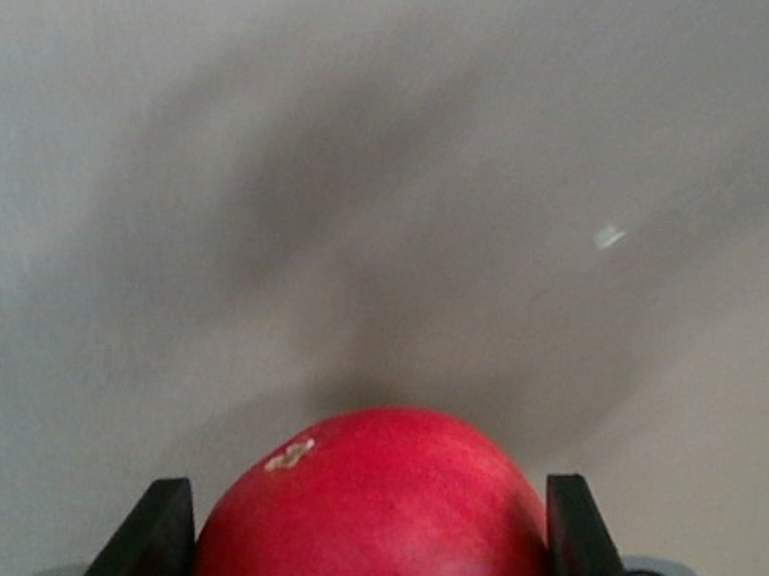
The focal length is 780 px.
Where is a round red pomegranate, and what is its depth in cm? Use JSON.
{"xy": [368, 566], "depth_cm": 12.7}
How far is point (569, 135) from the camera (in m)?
0.193
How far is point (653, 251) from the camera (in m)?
0.208
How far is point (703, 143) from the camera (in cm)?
19.9
